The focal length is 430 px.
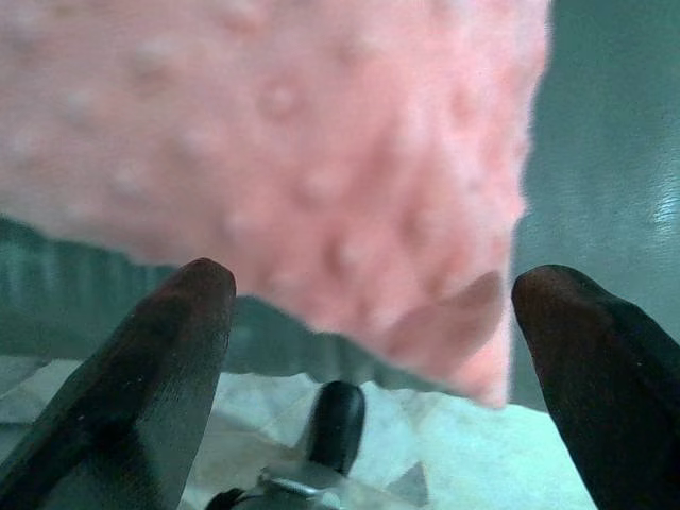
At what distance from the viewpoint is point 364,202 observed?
0.319 ft

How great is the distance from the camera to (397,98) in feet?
0.30

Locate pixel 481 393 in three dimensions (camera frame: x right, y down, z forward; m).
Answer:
(0.037, 0.038, 0.115)

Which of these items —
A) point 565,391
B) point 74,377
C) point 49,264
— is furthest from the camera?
point 49,264

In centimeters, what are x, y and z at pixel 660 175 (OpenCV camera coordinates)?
(11.4, -2.8, 15.4)

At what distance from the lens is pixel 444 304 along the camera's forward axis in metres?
0.10

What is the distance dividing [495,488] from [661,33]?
61.0cm

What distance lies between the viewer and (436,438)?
60.9 centimetres

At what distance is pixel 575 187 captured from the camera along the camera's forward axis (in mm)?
151

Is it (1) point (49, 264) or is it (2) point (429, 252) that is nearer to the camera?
(2) point (429, 252)

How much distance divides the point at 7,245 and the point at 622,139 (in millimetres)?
218

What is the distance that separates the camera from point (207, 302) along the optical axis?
8.2 cm

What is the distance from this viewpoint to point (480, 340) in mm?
105

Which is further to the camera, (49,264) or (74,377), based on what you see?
(49,264)

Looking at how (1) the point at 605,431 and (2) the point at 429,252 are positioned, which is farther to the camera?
(2) the point at 429,252

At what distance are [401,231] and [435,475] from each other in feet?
2.00

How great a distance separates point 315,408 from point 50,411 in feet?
1.95

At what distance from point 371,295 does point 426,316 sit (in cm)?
1.5

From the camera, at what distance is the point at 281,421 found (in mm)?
618

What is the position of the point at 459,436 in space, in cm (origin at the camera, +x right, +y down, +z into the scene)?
(16.6, 25.8, 60.8)

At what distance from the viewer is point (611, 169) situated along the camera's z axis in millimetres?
153

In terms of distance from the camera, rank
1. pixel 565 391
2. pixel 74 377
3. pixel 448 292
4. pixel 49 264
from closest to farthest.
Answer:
pixel 74 377 < pixel 565 391 < pixel 448 292 < pixel 49 264
